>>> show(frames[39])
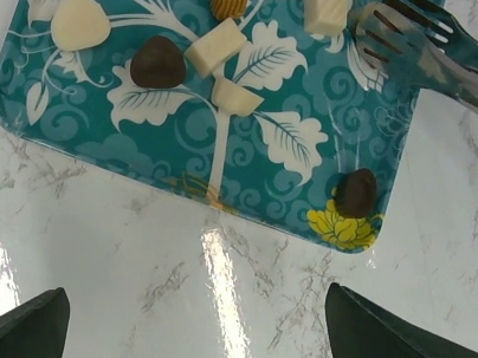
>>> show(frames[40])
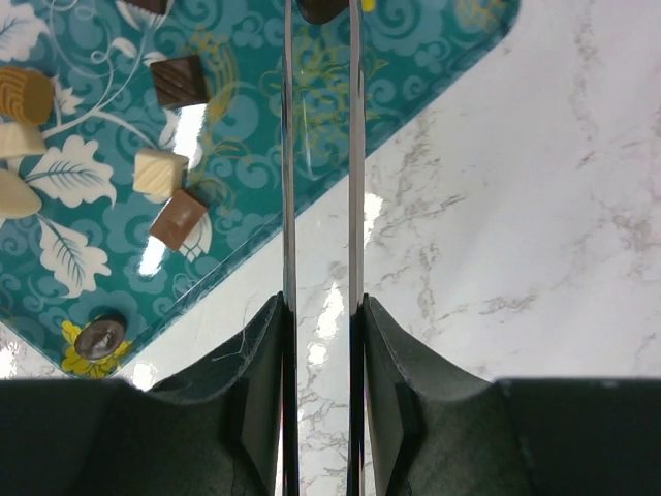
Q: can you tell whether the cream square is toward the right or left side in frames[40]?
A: left
